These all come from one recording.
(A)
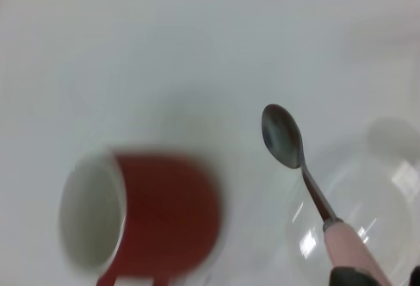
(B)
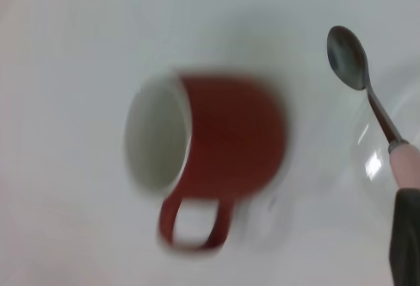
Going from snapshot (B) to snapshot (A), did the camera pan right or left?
right
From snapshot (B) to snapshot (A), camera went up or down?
up
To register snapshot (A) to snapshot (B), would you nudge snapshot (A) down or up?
up
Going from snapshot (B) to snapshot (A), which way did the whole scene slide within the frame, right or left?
left
